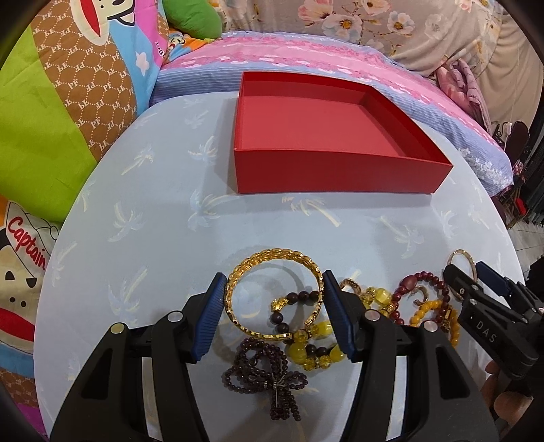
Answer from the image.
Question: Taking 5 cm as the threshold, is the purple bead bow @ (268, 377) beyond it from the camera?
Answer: Yep

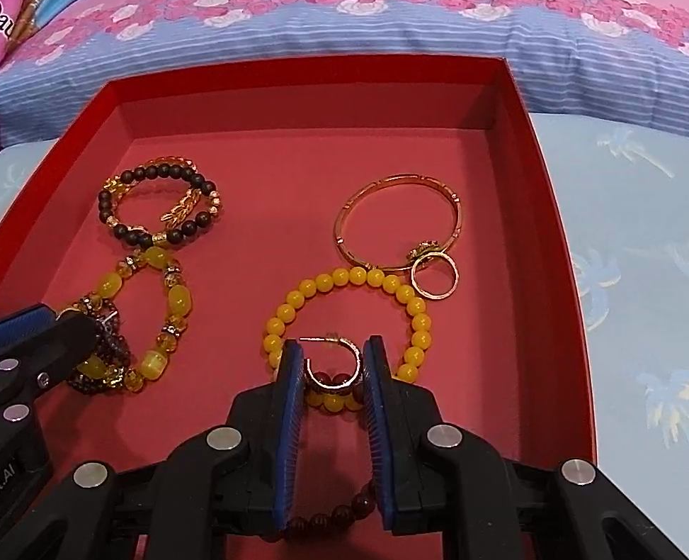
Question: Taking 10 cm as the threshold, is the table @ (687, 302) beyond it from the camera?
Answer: Yep

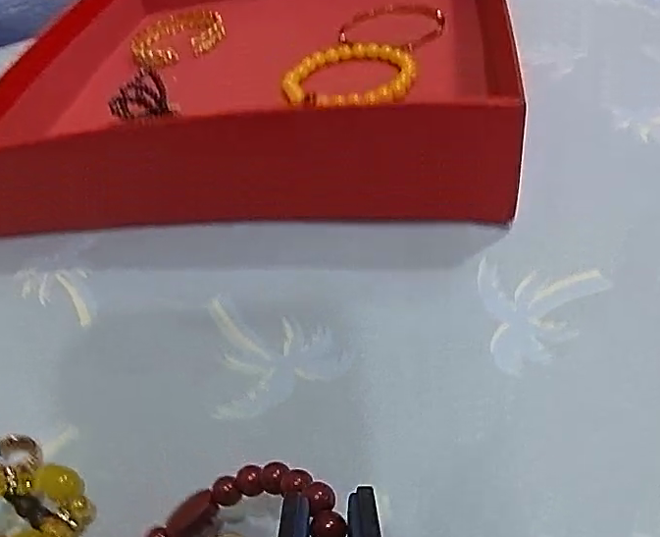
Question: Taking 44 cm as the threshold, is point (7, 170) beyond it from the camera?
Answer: Nope

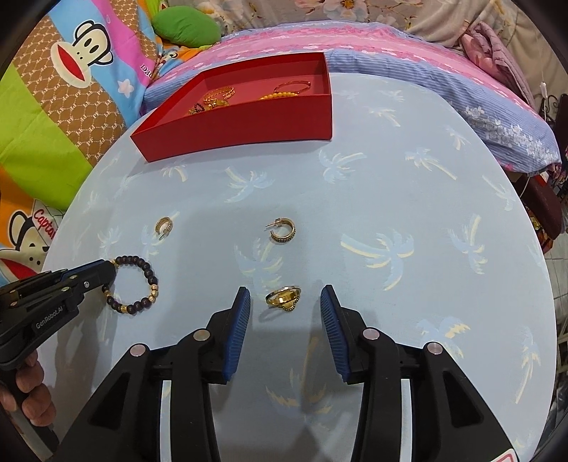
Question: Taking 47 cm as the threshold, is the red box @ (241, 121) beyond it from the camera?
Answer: Nope

